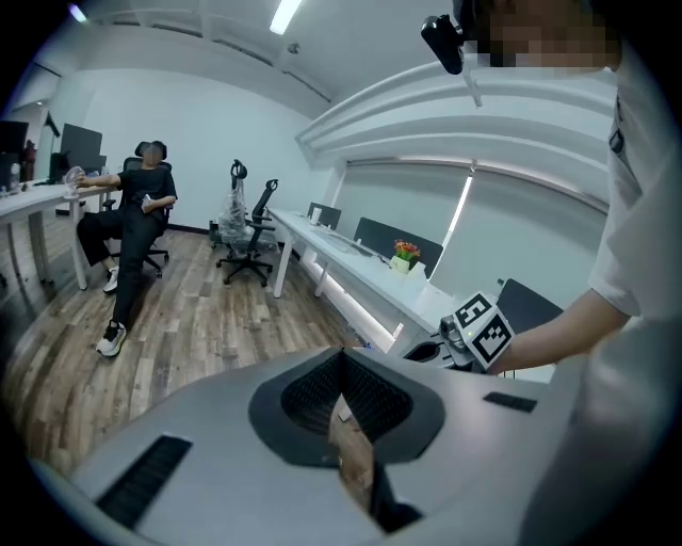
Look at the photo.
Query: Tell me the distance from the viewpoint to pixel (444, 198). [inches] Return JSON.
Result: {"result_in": 46}
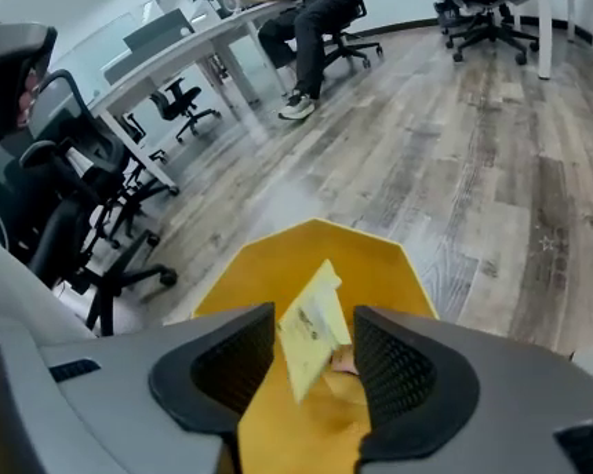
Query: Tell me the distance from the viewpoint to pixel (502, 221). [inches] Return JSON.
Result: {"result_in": 13}
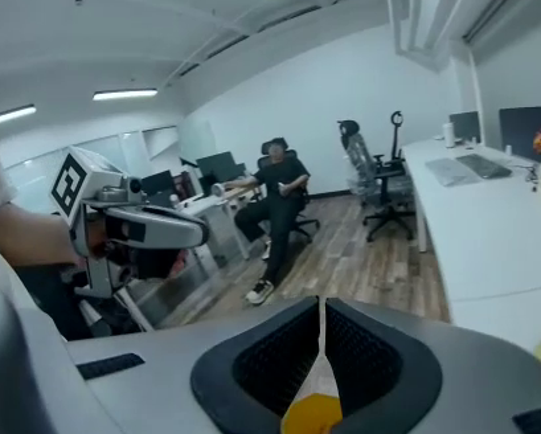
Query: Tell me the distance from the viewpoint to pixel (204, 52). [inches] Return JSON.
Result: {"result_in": 136}
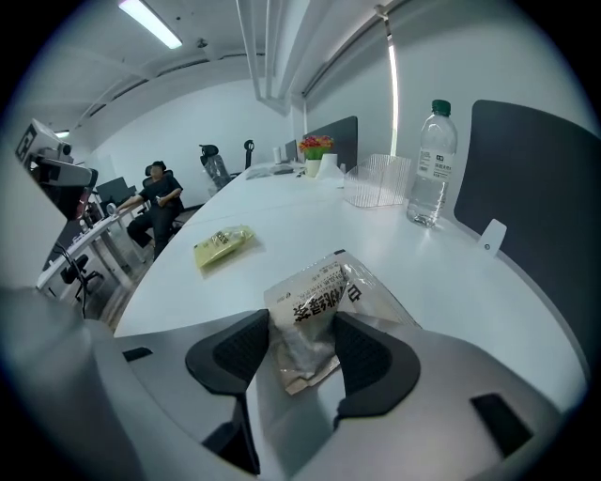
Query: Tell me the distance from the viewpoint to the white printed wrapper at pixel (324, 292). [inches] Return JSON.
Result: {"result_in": 4}
